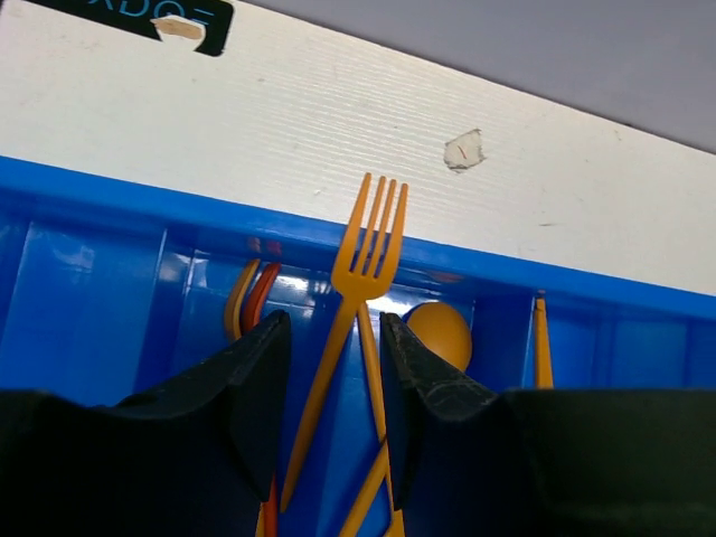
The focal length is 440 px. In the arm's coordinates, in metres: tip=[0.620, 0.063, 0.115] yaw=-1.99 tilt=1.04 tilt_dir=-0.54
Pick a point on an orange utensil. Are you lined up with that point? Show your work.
Orange utensil: at (361, 284)
Where the gripper would land if lowered vertically: (306, 326)
Offset right in the image ≈ 0.012 m
Offset up in the image ≈ 0.014 m
Image right, in the arm's axes = (cos(yaw), sin(yaw)) = (cos(-1.99), sin(-1.99)) = (-0.407, -0.913)
Image up, in the arm's axes = (-sin(yaw), cos(yaw)) = (0.913, -0.407)
Move = offset right · image right + offset up · image up = 0.012 · (-0.407, -0.913) + 0.014 · (0.913, -0.407) = (0.008, -0.017) m
New position = tip + move = (0.620, 0.063) + (0.008, -0.017) = (0.628, 0.046) m
Length of the move = √(0.008² + (-0.017)²) = 0.019 m
Lined up (within 0.02 m)? 0.019 < 0.02, so yes
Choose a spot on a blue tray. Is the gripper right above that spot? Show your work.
Blue tray: at (130, 265)
Where the gripper would land if lowered vertically: (306, 326)
Offset right in the image ≈ -0.092 m
Offset up in the image ≈ 0.030 m
Image right, in the arm's axes = (cos(yaw), sin(yaw)) = (cos(-1.99), sin(-1.99)) = (-0.407, -0.913)
Image up, in the arm's axes = (-sin(yaw), cos(yaw)) = (0.913, -0.407)
Move = offset right · image right + offset up · image up = -0.092 · (-0.407, -0.913) + 0.030 · (0.913, -0.407) = (0.065, 0.072) m
New position = tip + move = (0.620, 0.063) + (0.065, 0.072) = (0.685, 0.135) m
Length of the move = √(0.065² + 0.072²) = 0.097 m
Lined up (within 0.02 m)? 0.097 ≥ 0.02, so no
